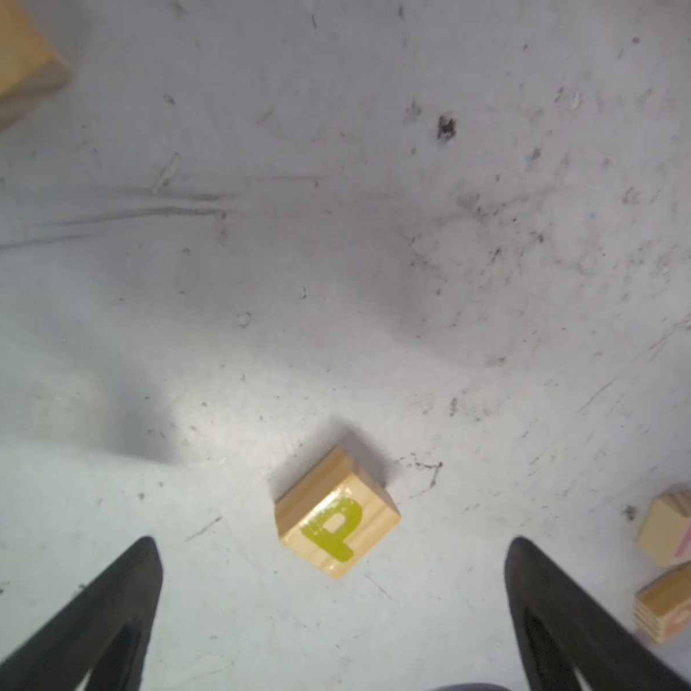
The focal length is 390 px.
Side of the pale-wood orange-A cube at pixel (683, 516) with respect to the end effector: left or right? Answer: Should be right.
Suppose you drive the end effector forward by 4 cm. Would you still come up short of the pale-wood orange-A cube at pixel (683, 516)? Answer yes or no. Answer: Yes
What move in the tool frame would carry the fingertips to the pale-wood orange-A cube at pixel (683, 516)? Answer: Move 16.9 cm to the right, 6.9 cm down and 7.0 cm forward.
